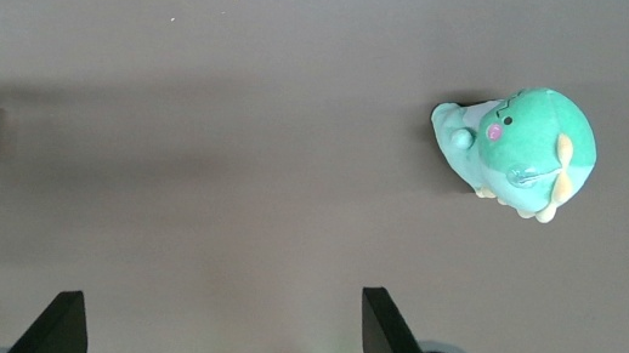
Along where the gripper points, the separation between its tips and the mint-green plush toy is 11.1 inches.
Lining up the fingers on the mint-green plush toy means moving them 10.5 inches right and 0.2 inches up.
